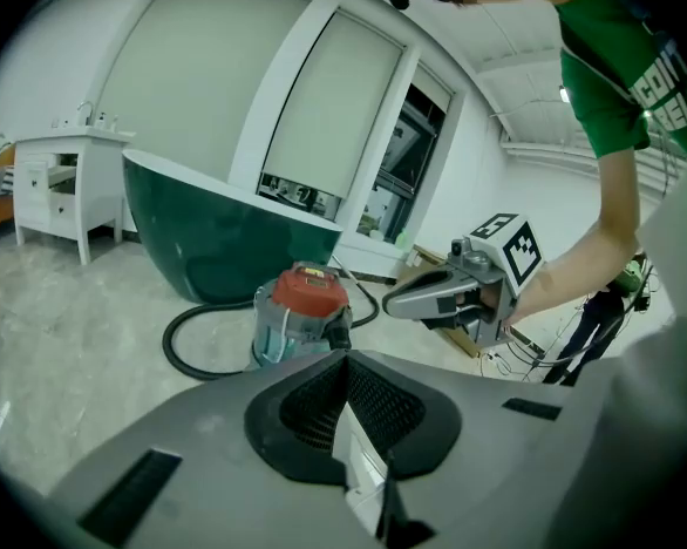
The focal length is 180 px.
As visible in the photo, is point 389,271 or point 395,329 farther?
point 389,271

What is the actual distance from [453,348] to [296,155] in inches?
77.34

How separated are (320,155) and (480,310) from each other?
5.151ft

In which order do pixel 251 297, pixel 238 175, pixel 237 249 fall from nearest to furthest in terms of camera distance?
pixel 237 249 → pixel 251 297 → pixel 238 175

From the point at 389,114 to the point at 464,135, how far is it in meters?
1.08

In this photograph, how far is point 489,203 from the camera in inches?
82.65

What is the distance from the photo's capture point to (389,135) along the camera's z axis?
125.0 centimetres

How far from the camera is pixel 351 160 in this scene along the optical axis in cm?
140.7

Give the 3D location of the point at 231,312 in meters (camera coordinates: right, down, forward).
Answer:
(-0.555, 0.194, 0.786)

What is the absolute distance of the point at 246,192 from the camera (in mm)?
1031

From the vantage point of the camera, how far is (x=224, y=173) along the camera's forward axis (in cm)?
108.7

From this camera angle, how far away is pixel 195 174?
80.8cm

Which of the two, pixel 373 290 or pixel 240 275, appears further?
pixel 373 290

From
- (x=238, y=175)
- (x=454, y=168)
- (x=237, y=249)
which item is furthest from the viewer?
(x=454, y=168)

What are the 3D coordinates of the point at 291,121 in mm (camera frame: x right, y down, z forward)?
(-409, -1203, 1084)

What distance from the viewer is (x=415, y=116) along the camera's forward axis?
1430mm

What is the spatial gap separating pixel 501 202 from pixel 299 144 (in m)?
2.95

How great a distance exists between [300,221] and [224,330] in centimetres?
59.5

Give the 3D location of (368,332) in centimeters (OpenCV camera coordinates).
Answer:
(15.7, 36.4, 107.6)

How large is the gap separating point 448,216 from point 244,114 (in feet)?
7.49

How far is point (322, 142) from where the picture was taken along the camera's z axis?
1.25 meters

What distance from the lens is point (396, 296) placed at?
0.20m

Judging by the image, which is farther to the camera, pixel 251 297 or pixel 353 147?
pixel 353 147
